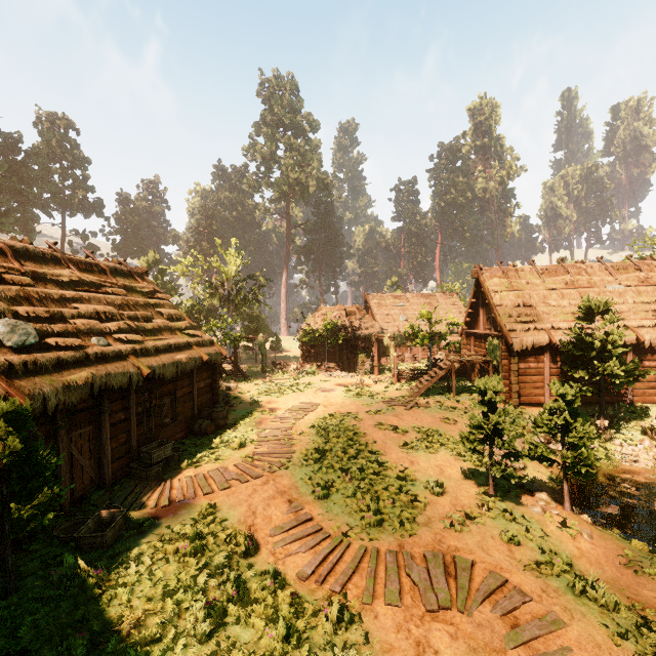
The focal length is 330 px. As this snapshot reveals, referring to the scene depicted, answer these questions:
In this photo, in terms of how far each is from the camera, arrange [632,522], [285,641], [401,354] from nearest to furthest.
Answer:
[285,641] → [632,522] → [401,354]

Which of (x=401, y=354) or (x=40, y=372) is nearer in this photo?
(x=40, y=372)

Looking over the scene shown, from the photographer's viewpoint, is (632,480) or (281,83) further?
(281,83)

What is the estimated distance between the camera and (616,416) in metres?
15.4

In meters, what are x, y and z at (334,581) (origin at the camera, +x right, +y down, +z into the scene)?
(0.14, 5.21, 6.73)

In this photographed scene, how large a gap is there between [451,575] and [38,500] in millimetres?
8216

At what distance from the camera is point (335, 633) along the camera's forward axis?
5633 mm

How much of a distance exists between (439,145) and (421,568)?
85886 millimetres

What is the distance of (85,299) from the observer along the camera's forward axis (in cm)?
1159

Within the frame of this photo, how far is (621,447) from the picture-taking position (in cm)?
1411

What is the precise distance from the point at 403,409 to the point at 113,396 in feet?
43.2

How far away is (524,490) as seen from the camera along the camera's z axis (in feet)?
34.9

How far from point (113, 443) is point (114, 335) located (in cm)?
354

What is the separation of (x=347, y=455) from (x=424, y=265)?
68523mm

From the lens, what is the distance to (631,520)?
10234 millimetres

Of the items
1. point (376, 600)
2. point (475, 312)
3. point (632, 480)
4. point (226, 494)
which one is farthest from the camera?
point (475, 312)

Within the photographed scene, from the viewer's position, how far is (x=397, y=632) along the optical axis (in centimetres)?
566

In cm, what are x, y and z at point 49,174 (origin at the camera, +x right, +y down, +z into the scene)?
(-3990, -2197, 4703)

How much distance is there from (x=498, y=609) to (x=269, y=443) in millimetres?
8952

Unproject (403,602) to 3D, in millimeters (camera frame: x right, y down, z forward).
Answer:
(1446, 5264, 6297)

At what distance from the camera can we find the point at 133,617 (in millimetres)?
5438

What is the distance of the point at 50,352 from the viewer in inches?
340

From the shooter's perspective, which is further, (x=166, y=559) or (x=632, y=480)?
(x=632, y=480)
